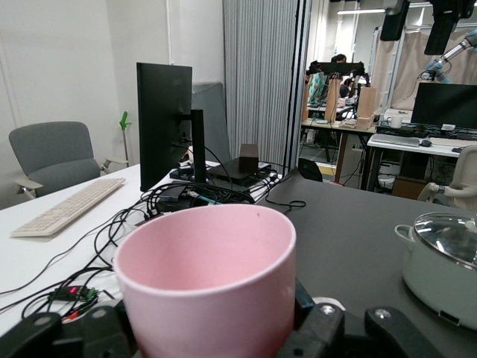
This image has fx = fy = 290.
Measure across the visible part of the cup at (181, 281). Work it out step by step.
Real span ≈ 6.0 cm
Edges: (118, 281), (294, 281)
Apparent span = 294 - 118 = 176 px
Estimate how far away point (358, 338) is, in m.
0.102
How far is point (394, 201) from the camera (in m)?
1.097
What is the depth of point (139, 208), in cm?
96.3
